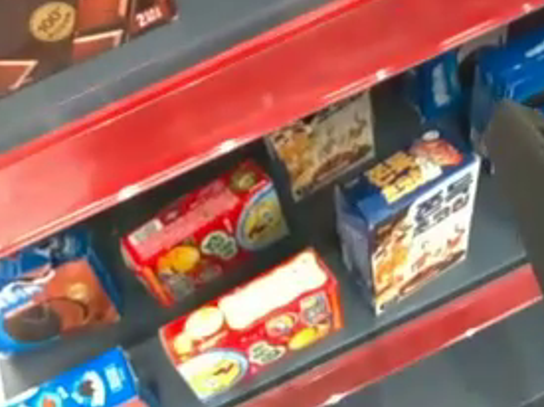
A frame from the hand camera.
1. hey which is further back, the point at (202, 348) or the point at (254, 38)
The point at (202, 348).
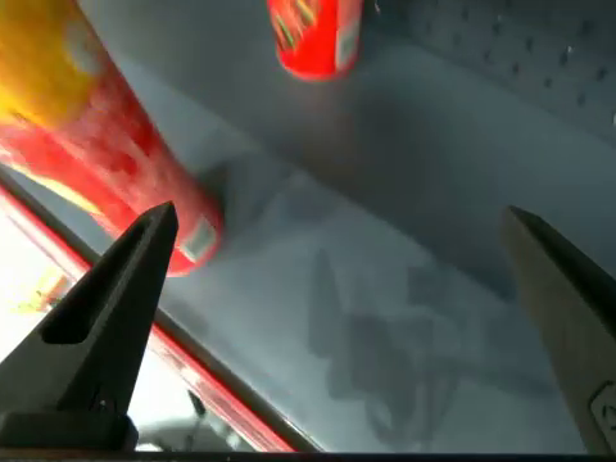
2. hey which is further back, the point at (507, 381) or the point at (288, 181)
The point at (288, 181).
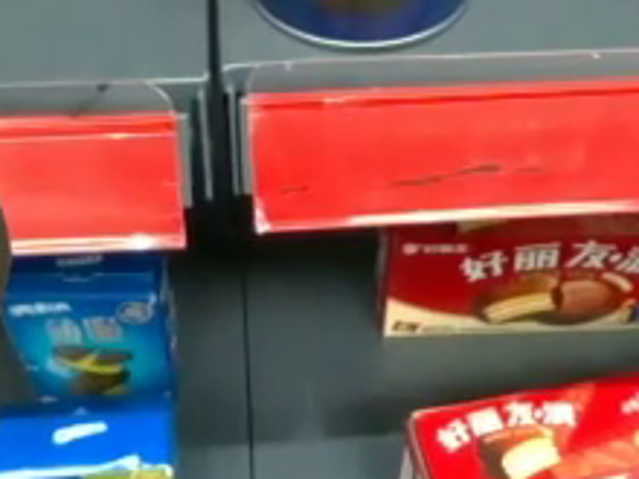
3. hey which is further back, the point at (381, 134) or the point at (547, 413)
The point at (547, 413).
